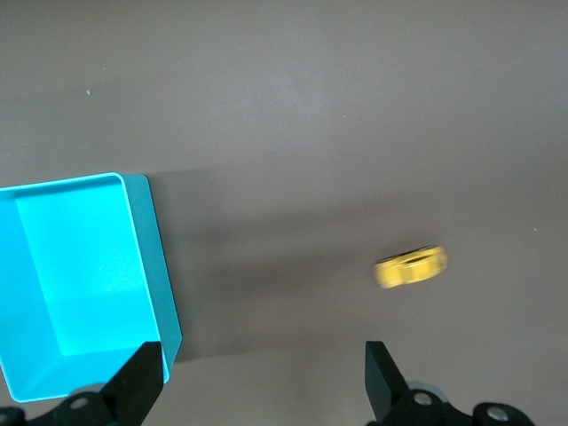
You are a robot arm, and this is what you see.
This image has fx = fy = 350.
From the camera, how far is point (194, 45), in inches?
Looks like 19.9 in.

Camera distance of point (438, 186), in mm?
Roughly 550 mm from the viewpoint.

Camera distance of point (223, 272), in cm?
58.1 cm from the camera.

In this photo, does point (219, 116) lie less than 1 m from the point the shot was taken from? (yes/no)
Yes.

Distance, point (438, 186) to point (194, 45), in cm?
Just about 43.4 cm.

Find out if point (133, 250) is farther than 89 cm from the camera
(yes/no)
No.

